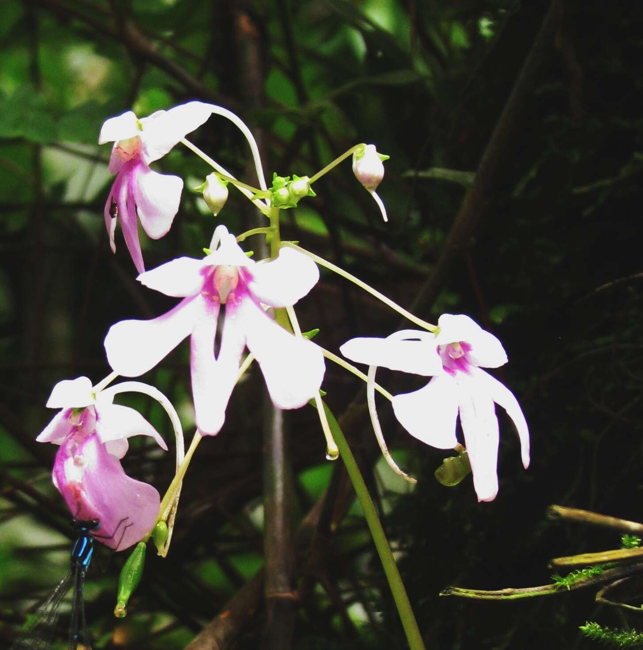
(1) What depth would a depth sensor at the camera report for the orchid-like flower near column 237, row 329, in centimetres? Round it.
Solution: ~20 centimetres
(2) Measure the straight-line distance from the orchid-like flower near column 237, row 329 to the green stem near column 332, row 164. Measure in centimetres. Round it.
Solution: ~4 centimetres
(3) What depth does the camera see the flower stalk near column 365, row 287 at, in centimetres? Round it.
Solution: ~22 centimetres
(4) How far is the green stem near column 332, row 164 from where the picture was taken, in centimetres? Round it.
Solution: ~22 centimetres
(5) The green seed pod near column 129, row 578 is how far from the camera, in centimetres? Round it.
Solution: ~21 centimetres
(6) camera to the point at column 137, row 170 distance pls
Measure in centimetres. Round it.
Solution: ~23 centimetres
(7) Not the pixel distance, the real one: how far is the flower stalk near column 365, row 287 from the point at column 137, row 170, in centimetres? Round it.
Solution: ~5 centimetres
